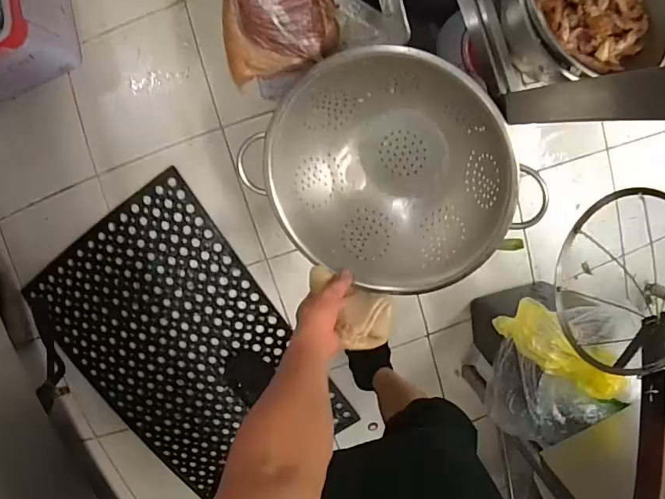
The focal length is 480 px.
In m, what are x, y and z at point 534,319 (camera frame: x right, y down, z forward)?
(0.330, 0.116, 0.734)

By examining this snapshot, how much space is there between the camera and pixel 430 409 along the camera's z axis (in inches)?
27.23

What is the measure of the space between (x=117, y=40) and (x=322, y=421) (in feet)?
2.862

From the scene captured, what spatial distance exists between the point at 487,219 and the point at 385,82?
0.234 m

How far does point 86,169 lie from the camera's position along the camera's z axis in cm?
95.3

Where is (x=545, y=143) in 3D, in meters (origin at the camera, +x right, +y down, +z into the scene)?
(0.531, -0.265, 1.102)

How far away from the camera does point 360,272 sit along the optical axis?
0.683 meters

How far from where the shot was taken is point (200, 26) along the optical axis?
35.47 inches

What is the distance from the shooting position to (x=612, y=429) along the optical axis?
27.85 inches

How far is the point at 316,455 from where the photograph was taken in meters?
0.403

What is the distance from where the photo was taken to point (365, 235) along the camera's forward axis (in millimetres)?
719

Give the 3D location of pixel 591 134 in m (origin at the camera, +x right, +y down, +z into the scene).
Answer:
(0.653, -0.291, 1.068)

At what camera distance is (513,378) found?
0.810 m

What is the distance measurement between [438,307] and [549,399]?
0.412m

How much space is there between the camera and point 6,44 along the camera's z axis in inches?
22.75
